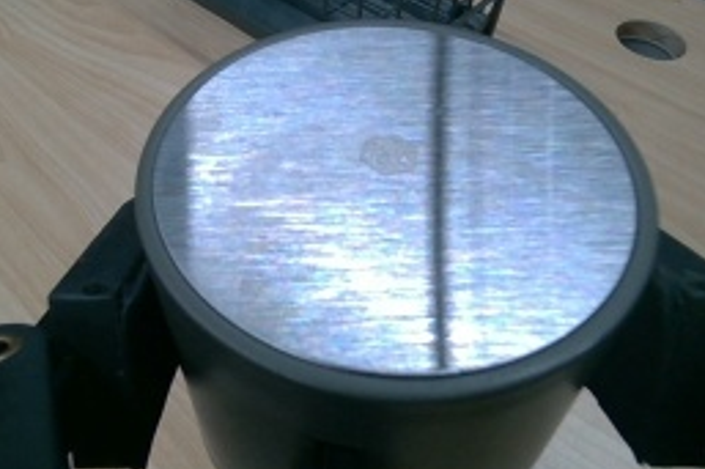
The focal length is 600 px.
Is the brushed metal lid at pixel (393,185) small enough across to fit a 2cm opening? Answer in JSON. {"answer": false}
